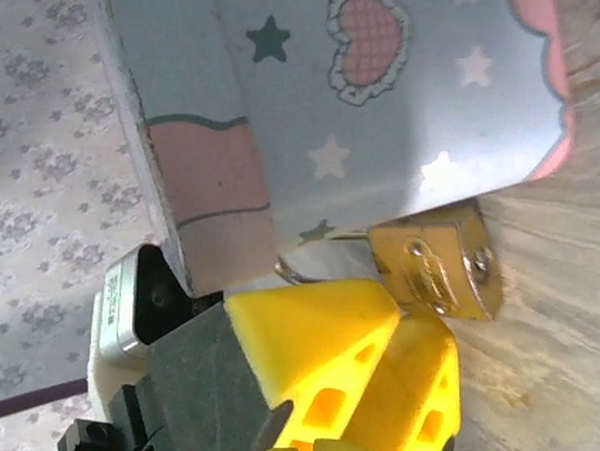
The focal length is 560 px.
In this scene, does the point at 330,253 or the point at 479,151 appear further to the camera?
the point at 330,253

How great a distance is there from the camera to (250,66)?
0.08 metres

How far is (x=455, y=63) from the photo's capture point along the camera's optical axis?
0.09 meters

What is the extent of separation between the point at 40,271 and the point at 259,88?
671 millimetres

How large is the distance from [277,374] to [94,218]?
0.63 m

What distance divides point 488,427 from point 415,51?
0.384ft

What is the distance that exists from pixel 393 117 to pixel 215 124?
0.03 meters

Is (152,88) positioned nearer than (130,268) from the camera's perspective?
Yes

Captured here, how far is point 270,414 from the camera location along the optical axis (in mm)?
115

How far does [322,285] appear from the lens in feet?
0.47

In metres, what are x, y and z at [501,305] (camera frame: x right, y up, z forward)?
(0.049, -0.019, 0.134)

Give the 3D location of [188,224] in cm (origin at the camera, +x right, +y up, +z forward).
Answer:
(-1.6, 0.0, 8.1)

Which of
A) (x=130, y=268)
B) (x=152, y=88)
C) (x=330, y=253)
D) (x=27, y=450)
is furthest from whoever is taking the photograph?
(x=27, y=450)

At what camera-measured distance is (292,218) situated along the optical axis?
88 millimetres

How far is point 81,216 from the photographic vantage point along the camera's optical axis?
690 mm

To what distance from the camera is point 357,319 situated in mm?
133

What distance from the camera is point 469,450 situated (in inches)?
6.94

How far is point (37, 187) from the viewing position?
2.227 ft

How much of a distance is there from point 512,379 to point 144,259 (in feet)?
0.43

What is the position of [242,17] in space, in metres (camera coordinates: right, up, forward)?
(-0.008, 0.030, 0.083)

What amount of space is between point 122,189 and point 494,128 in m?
0.66

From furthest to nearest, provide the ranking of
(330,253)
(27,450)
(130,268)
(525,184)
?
1. (27,450)
2. (330,253)
3. (130,268)
4. (525,184)

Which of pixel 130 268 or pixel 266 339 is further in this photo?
pixel 130 268
